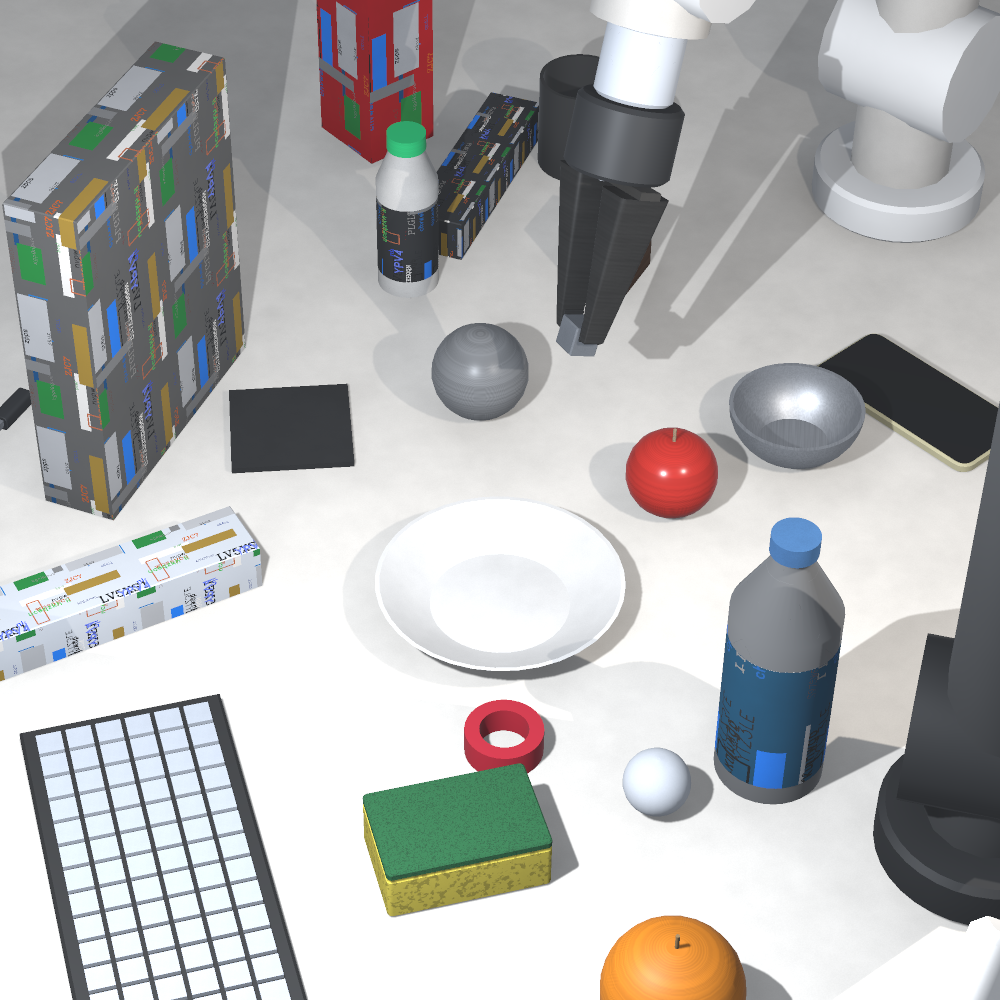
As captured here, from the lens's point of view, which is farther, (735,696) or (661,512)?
(661,512)

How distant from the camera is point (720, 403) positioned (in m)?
1.879

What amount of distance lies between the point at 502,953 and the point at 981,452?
567 millimetres

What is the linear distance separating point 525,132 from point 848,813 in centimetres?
73.8

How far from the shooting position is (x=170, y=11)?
227.7cm

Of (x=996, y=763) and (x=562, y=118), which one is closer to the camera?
(x=996, y=763)

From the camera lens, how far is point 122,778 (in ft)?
5.170

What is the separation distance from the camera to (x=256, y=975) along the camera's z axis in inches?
57.67

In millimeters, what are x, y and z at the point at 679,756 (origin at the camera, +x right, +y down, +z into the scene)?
(112, 160, 1572)

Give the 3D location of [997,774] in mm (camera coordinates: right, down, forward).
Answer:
(286, 158, 1452)

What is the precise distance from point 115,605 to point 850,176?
73.1 centimetres

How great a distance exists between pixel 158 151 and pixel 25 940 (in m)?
0.531

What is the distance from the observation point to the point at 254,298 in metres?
1.966

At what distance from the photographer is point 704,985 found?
139.8 cm

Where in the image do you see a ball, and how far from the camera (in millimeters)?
(480, 371), 1811 millimeters

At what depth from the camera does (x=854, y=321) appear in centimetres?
195.4

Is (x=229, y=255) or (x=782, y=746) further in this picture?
(x=229, y=255)

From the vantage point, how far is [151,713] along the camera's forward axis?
1621 millimetres
